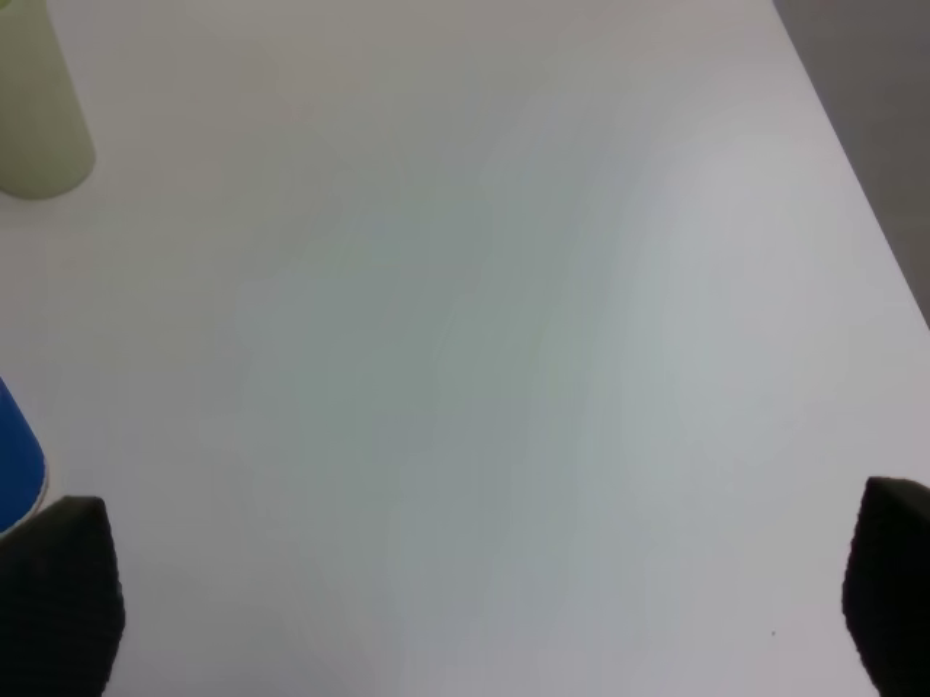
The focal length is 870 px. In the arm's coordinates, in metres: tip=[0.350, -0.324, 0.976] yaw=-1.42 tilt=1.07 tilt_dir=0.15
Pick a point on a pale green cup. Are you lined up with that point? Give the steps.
Pale green cup: at (37, 109)
Where the gripper would land if it went straight down: below the image
Offset right in the image: about -0.196 m
Offset up in the image: about 0.289 m
Image right, in the arm's axes = (cos(yaw), sin(yaw)) = (cos(-1.42), sin(-1.42)) = (0.150, -0.989)
Image up, in the arm's axes = (-sin(yaw), cos(yaw)) = (0.989, 0.150)
Move = offset right * image right + offset up * image up = -0.196 * (0.150, -0.989) + 0.289 * (0.989, 0.150) = (0.256, 0.237) m
New position = tip + move = (0.350, -0.324) + (0.256, 0.237) = (0.606, -0.087) m
Distance to move = sqrt(0.256^2 + 0.237^2) = 0.349 m
Lined up (within 0.02 m)? 0.349 >= 0.02, so no
